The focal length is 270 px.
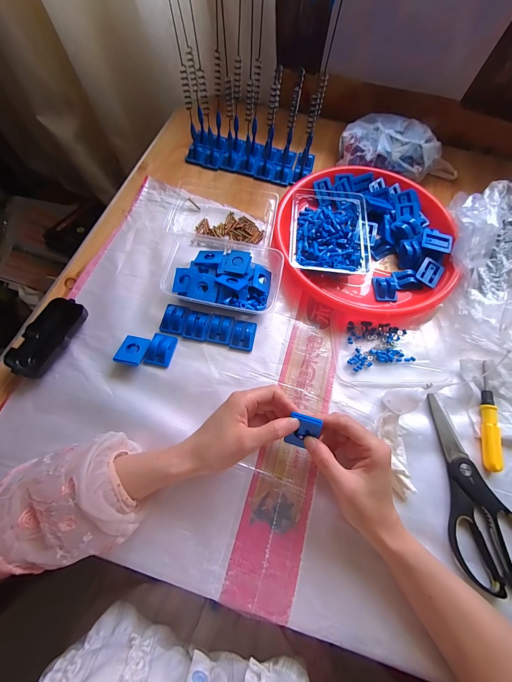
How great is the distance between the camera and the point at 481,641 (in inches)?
9.34

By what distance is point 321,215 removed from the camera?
453mm

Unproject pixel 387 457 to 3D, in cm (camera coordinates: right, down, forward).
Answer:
(13.3, 11.7, 27.0)

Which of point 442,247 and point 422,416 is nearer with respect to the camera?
point 422,416

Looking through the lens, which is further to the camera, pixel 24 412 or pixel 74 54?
pixel 74 54

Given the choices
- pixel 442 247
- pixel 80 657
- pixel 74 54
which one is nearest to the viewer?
pixel 80 657

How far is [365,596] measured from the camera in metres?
0.284

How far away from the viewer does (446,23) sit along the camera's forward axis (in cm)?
47.8

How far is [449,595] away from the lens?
0.818 ft

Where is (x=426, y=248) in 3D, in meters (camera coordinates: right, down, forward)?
(0.274, -0.149, 0.429)

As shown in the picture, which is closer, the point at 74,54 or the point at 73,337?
the point at 73,337

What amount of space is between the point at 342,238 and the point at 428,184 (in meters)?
0.274

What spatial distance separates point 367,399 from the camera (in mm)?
367

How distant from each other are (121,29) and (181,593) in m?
1.053

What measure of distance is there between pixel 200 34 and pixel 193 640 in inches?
39.29

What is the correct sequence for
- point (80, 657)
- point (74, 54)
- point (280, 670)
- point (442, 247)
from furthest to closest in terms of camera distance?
point (74, 54)
point (442, 247)
point (280, 670)
point (80, 657)

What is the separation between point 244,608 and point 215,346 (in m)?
0.295

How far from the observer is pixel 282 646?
0.336 m

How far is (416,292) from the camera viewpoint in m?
0.432

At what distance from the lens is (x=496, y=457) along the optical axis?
33.0cm

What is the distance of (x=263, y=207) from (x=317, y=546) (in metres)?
0.516

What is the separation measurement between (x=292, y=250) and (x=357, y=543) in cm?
38.9

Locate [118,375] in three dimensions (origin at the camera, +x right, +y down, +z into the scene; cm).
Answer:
(-18.6, 4.6, 36.3)
